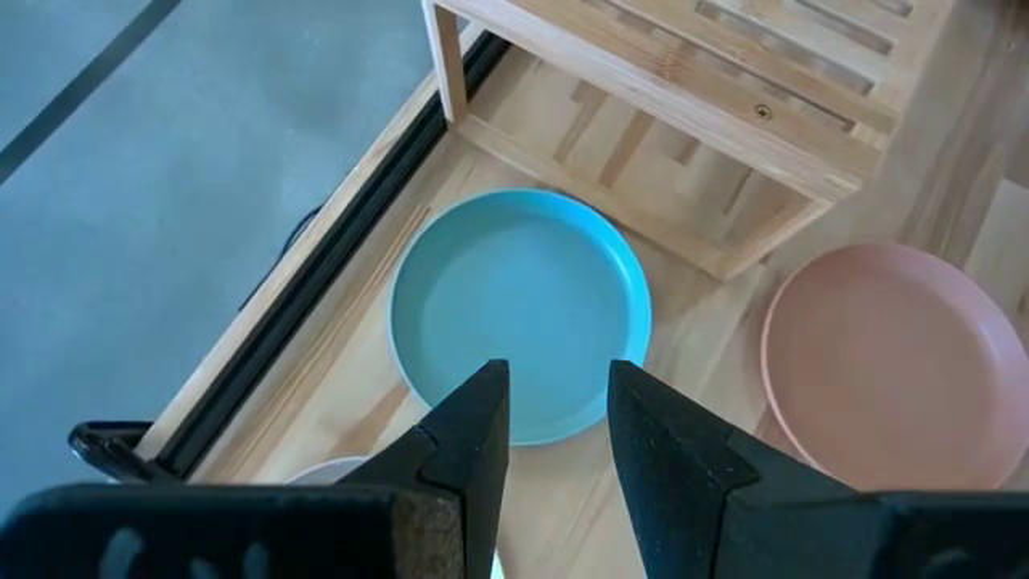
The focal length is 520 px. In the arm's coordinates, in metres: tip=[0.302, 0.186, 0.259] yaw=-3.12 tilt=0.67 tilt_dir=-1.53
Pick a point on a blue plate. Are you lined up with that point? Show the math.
Blue plate: pixel (520, 287)
Where the gripper would land, going straight down: (542, 442)
Error right in the picture ~ -0.016 m
Error up in the picture ~ 0.114 m
Picture right, in the arm's axes = (cos(yaw), sin(yaw)) = (cos(-3.12), sin(-3.12)) = (-1.000, -0.022)
Picture up, in the arm's axes = (-sin(yaw), cos(yaw)) = (0.022, -1.000)
Move = error right * picture right + error up * picture up = -0.016 * (-1.000, -0.022) + 0.114 * (0.022, -1.000) = (0.019, -0.114) m
New position = tip + move = (0.302, 0.186) + (0.019, -0.114) = (0.321, 0.072) m
Distance to move = sqrt(0.019**2 + (-0.114)**2) = 0.116 m
Lined up (within 0.02 m)? 0.116 >= 0.02, so no
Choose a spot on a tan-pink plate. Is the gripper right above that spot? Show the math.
Tan-pink plate: pixel (894, 362)
Where the gripper would land, going straight down: (542, 442)
Error right in the picture ~ 0.261 m
Error up in the picture ~ 0.055 m
Picture right, in the arm's axes = (cos(yaw), sin(yaw)) = (cos(-3.12), sin(-3.12)) = (-1.000, -0.022)
Picture up, in the arm's axes = (-sin(yaw), cos(yaw)) = (0.022, -1.000)
Move = error right * picture right + error up * picture up = 0.261 * (-1.000, -0.022) + 0.055 * (0.022, -1.000) = (-0.260, -0.061) m
New position = tip + move = (0.302, 0.186) + (-0.260, -0.061) = (0.042, 0.125) m
Distance to move = sqrt((-0.260)**2 + (-0.061)**2) = 0.267 m
Lined up (within 0.02 m)? 0.267 >= 0.02, so no
